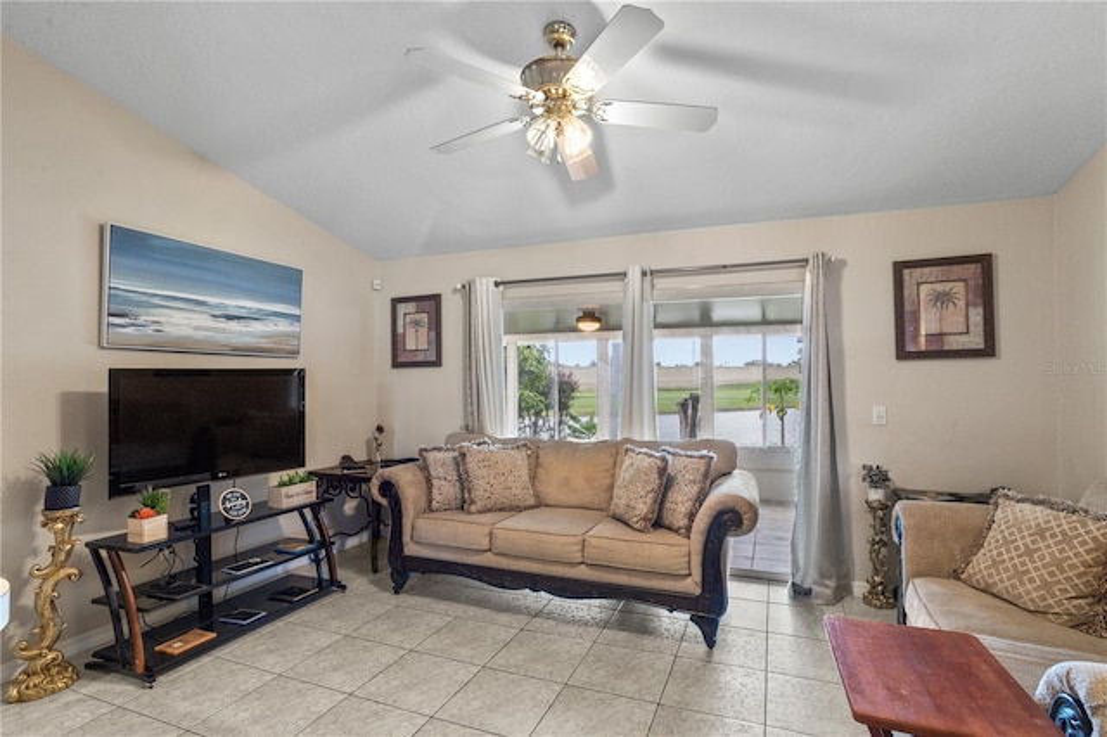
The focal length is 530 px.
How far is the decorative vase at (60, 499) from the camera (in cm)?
236.5
